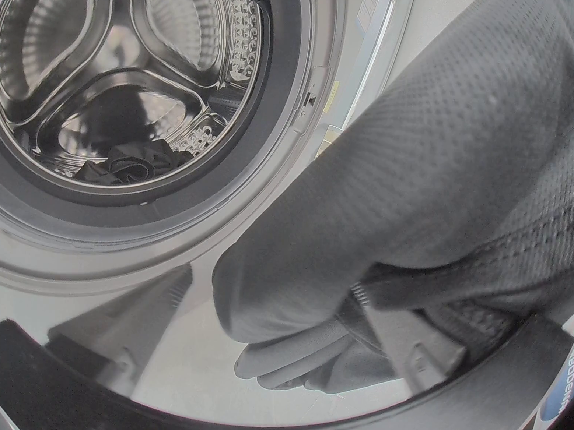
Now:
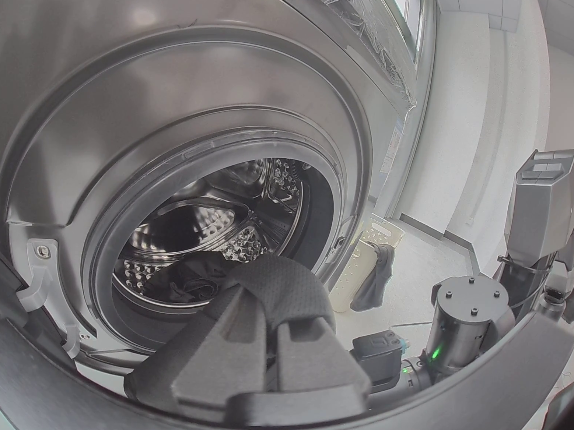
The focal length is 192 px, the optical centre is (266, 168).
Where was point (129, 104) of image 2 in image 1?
out of view
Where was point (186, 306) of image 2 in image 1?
[105, 187]
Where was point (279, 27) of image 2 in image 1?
out of view
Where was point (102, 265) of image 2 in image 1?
moved
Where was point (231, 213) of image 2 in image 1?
[182, 108]
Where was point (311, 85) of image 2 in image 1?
out of view
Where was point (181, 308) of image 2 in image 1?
[97, 188]
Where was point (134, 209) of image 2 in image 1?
moved
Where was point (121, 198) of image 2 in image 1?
moved
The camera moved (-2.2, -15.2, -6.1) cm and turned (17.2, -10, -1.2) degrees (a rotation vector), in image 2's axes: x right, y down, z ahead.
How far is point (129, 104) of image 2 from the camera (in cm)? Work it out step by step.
Same point in image 1: out of view, so can't triangulate
Estimated depth ≈ 9.1 cm
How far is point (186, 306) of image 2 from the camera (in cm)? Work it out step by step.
Same point in image 1: (105, 187)
Lens distortion: too large to triangulate
Estimated depth ≈ 26.4 cm
